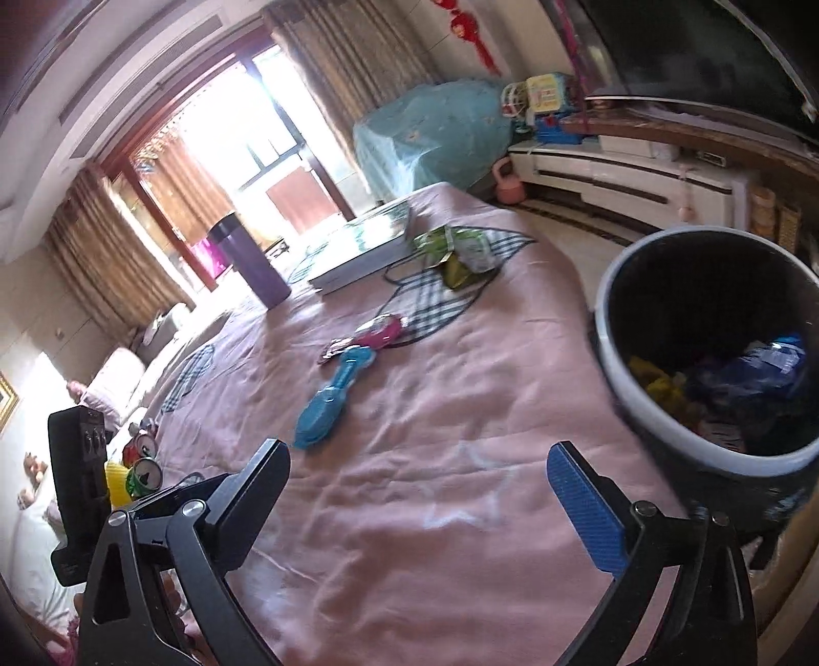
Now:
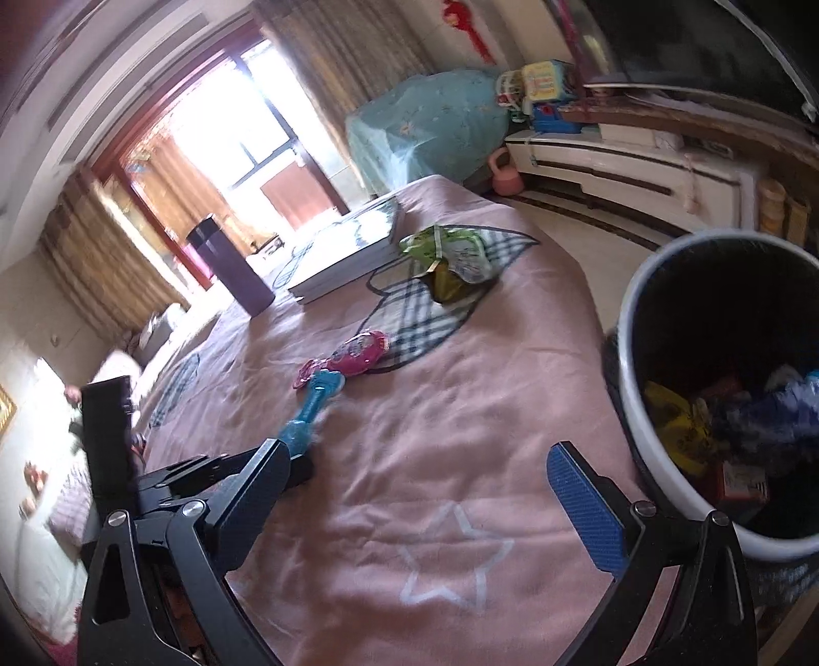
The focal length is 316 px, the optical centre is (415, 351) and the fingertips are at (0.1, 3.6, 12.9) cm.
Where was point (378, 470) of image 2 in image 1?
[400, 421]
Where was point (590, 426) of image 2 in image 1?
[576, 372]
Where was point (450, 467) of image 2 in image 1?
[463, 414]
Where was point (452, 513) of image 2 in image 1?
[465, 450]
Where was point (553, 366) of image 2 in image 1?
[545, 332]
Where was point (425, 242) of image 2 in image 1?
[437, 239]
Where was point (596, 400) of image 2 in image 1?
[580, 355]
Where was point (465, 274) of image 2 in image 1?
[472, 265]
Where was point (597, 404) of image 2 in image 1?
[581, 358]
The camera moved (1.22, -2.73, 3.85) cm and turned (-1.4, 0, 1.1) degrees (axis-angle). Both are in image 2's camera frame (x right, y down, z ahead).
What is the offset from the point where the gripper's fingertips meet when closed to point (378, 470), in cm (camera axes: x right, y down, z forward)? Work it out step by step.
Match in image 1: (400, 421)
Lens distortion: too large to triangulate
Depth ≈ 18.0 cm
Right of the camera ≈ -2.2 cm
Down from the camera ≈ 7.2 cm
Offset = (right, down, depth) − fingertips = (-2.2, 7.2, 18.0) − (0.1, 3.6, 12.9) = (-2.3, 3.6, 5.1) cm
Would closing now pinch that exact spot? no
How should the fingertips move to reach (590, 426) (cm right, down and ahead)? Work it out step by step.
Match in image 1: (576, 372)
Lens distortion: too large to triangulate
Depth ≈ 12.6 cm
Right of the camera ≈ 8.0 cm
Down from the camera ≈ 3.4 cm
Offset = (right, down, depth) − fingertips = (8.0, 3.4, 12.6) − (0.1, 3.6, 12.9) = (7.9, -0.2, -0.3) cm
Would closing now pinch that exact spot? no
